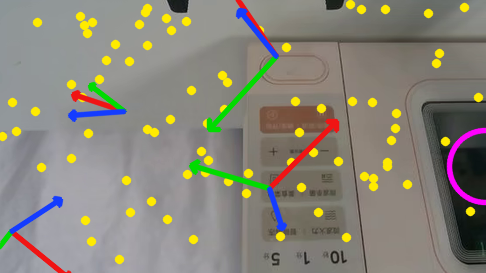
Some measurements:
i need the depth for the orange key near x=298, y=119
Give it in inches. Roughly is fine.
~11 in

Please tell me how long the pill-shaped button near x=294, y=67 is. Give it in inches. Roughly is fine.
~2 in

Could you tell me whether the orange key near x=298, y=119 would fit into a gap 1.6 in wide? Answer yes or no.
yes

